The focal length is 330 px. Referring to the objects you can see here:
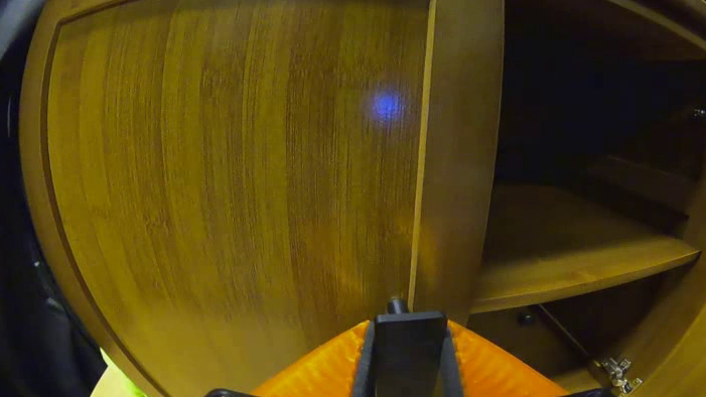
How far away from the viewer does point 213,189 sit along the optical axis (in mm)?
146

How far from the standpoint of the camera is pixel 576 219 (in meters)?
0.28

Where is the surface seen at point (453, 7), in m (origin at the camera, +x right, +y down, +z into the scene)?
(0.040, -0.094, 0.112)

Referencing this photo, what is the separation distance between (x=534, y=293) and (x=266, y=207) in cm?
16.4

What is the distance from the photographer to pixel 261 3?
11.1 cm

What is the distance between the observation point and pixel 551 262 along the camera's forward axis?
0.661 feet

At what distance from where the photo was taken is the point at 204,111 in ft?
0.43

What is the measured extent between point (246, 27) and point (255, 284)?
0.14 meters

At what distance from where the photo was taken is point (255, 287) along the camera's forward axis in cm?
16.6

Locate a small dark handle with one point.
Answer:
(410, 354)

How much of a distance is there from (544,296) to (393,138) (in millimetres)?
146

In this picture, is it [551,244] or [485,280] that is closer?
[485,280]

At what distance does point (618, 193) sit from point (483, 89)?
1.077 ft

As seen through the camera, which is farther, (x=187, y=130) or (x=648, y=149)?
(x=648, y=149)

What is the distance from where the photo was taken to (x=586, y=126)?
13.85 inches

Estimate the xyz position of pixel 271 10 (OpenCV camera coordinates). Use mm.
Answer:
(-39, -89, 113)

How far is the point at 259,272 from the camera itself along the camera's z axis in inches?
6.42

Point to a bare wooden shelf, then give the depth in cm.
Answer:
[571,248], 21.9 cm
